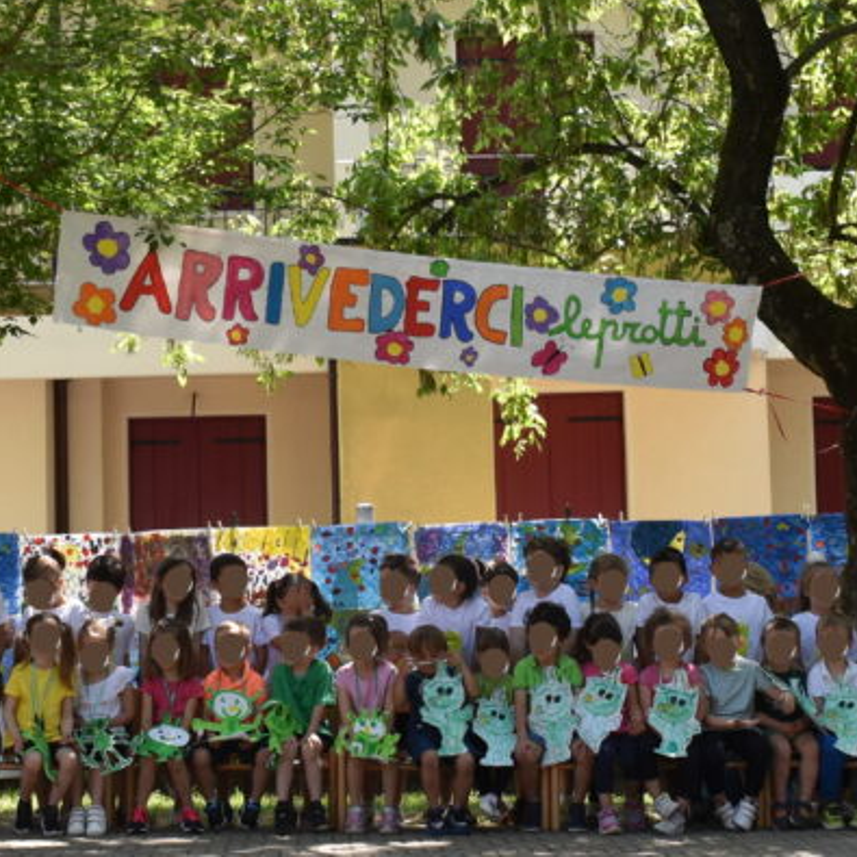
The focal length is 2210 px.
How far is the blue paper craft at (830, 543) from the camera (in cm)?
1545.3
